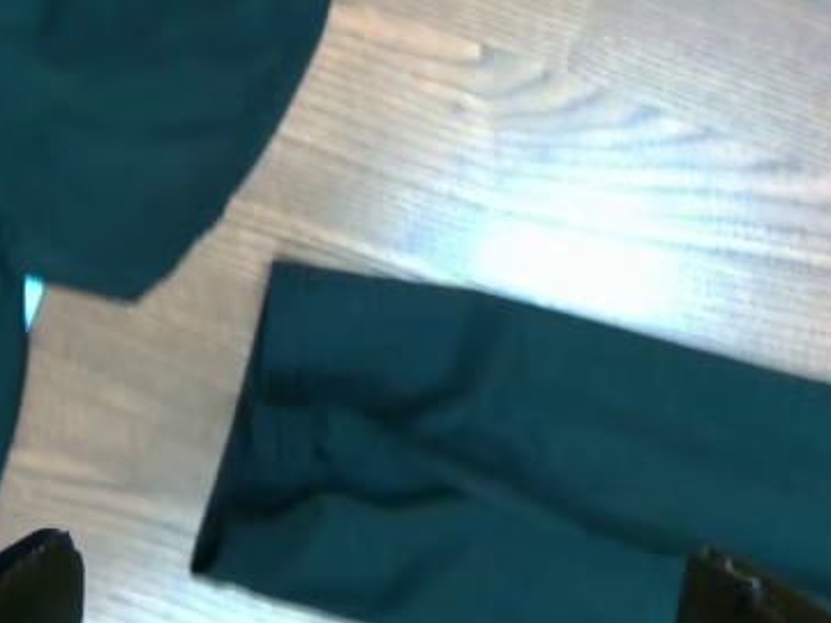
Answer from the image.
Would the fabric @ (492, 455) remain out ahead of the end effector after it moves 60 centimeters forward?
no
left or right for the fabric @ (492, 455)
To grasp the fabric @ (492, 455), the jaws have to slide right.
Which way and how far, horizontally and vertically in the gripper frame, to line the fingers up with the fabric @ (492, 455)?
The alignment correction needed for the fabric @ (492, 455) in the tool frame is 5.7 centimeters right and 17.3 centimeters down.
